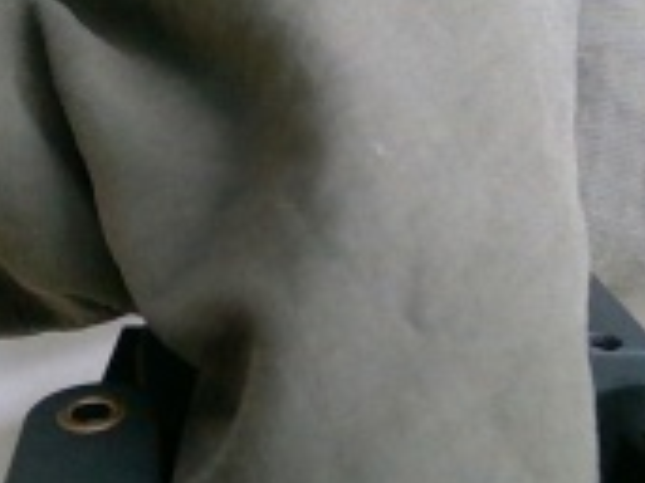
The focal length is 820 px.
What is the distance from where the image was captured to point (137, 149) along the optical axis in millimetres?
72

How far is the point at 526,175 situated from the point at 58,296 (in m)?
0.05

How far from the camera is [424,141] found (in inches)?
2.58

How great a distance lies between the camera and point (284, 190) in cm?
6.6

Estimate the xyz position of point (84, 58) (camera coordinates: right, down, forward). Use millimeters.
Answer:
(-21, -16, 72)

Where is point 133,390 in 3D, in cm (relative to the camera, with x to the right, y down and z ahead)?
(-1.8, 1.4, 7.8)

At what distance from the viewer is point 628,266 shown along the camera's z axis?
0.13 metres

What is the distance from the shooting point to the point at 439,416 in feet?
0.21

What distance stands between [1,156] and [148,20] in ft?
0.06

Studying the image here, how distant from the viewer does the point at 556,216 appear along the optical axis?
0.07m

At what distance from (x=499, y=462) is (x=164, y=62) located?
0.04m

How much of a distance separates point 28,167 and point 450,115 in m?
0.04

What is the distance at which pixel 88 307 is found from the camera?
0.09 metres

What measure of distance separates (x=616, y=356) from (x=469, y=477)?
18 mm

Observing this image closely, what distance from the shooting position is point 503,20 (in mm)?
71

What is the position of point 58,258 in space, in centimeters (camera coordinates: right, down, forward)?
(-2.5, 0.2, 7.7)

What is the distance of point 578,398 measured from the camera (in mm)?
67
